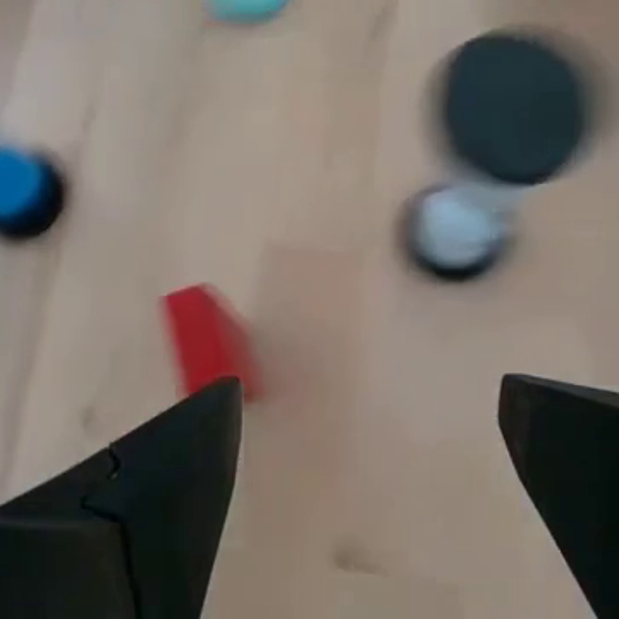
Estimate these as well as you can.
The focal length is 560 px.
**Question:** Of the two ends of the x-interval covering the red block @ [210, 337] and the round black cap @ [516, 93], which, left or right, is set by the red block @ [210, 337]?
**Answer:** Left

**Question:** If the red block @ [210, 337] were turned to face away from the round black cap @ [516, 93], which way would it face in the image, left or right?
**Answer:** Left

